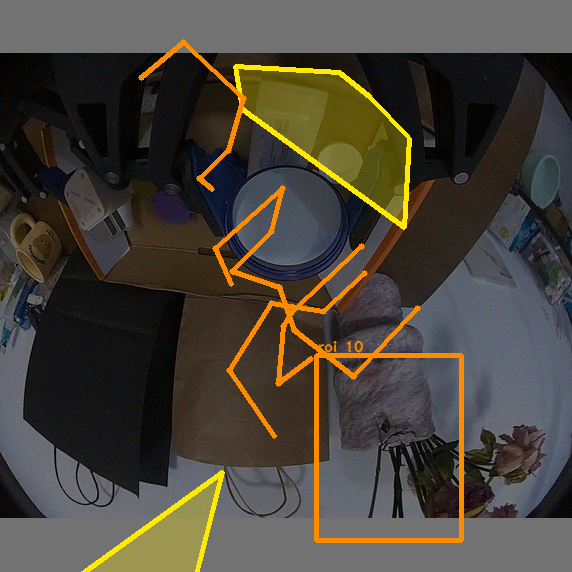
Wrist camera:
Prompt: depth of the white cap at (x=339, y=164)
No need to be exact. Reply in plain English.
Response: The white cap at (x=339, y=164) is at a depth of 0.17 metres.

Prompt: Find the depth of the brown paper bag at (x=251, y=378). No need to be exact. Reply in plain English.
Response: The camera is separated from the brown paper bag at (x=251, y=378) by 0.25 metres.

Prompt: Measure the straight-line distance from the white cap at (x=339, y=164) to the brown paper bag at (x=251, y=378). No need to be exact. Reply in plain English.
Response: From the white cap at (x=339, y=164) to the brown paper bag at (x=251, y=378) it is 0.25 metres.

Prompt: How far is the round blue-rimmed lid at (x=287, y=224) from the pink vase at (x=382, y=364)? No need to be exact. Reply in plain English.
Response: The round blue-rimmed lid at (x=287, y=224) and the pink vase at (x=382, y=364) are 0.18 metres apart.

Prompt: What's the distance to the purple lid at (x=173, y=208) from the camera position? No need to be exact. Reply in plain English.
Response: In this image, the depth of the purple lid at (x=173, y=208) is roughly 0.20 metres.

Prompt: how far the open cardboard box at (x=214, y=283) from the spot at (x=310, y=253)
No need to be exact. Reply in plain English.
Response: The open cardboard box at (x=214, y=283) and the spot at (x=310, y=253) sit about 0.16 metres from each other.

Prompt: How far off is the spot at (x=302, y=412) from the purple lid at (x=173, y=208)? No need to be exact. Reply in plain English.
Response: The direct distance between the purple lid at (x=173, y=208) and the spot at (x=302, y=412) works out to 0.28 metres.

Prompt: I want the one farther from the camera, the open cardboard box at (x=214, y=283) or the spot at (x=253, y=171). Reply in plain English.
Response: Of the open cardboard box at (x=214, y=283) and the spot at (x=253, y=171), the camera is farther from the open cardboard box at (x=214, y=283).

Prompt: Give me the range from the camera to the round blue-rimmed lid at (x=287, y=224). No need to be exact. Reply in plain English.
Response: The distance between the lens and the round blue-rimmed lid at (x=287, y=224) is 0.12 metres.

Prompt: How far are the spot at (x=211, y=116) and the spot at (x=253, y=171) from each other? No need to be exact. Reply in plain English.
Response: The Euclidean distance from the spot at (x=211, y=116) to the spot at (x=253, y=171) measures 0.08 metres.

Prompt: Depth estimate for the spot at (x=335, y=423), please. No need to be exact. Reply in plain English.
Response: The spot at (x=335, y=423) appears at a camera distance of 0.27 metres.

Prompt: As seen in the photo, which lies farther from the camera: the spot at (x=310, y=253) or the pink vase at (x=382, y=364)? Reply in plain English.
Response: Of the spot at (x=310, y=253) and the pink vase at (x=382, y=364), the more remote from the camera is the pink vase at (x=382, y=364).

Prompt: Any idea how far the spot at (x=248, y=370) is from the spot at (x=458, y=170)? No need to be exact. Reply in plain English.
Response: Straight-line distance, the spot at (x=248, y=370) to the spot at (x=458, y=170): 0.27 metres.

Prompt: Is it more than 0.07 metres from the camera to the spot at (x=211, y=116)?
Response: Yep.

